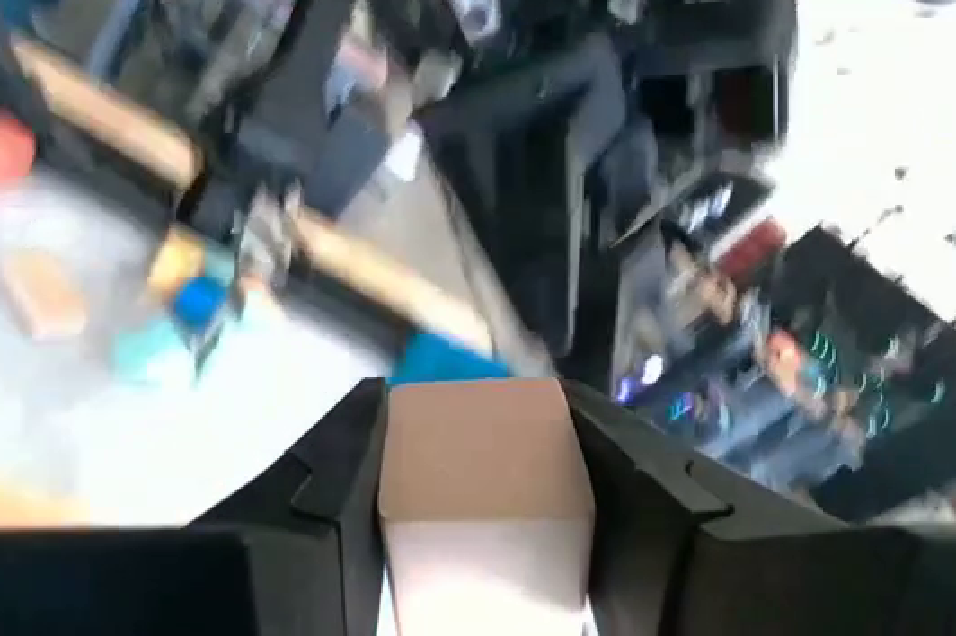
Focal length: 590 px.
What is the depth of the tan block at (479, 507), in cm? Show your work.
Real size ≈ 2.9 cm
Edge pixels: (378, 507), (593, 507)
Apparent size = 593 − 378 = 215 px
Depth = focal length × real size / apparent size = 590 × 2.9 / 215 = 8.0 cm
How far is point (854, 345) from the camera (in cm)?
280.1
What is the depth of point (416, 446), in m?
0.086
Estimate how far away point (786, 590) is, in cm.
4.6
